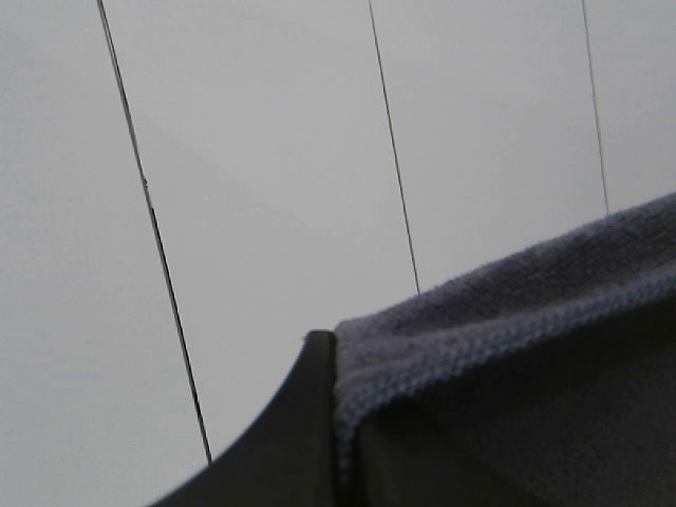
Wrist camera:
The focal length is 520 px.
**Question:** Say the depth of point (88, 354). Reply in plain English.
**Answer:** Point (88, 354) sits about 807 mm away.

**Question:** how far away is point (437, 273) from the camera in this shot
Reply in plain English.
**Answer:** That's 885 mm.

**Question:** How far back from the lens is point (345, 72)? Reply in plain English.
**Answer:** Roughly 791 mm.

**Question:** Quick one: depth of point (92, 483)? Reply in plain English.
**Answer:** I'd estimate 831 mm.

